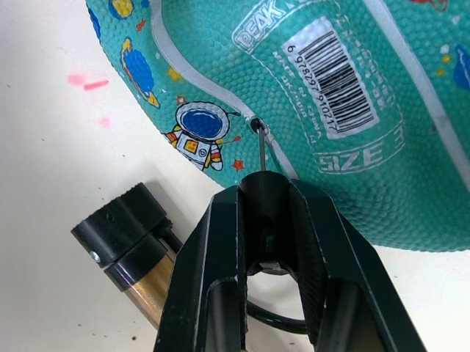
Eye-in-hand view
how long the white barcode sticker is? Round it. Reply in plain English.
around 0.03 m
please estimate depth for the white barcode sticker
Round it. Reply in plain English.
0.08 m or so.
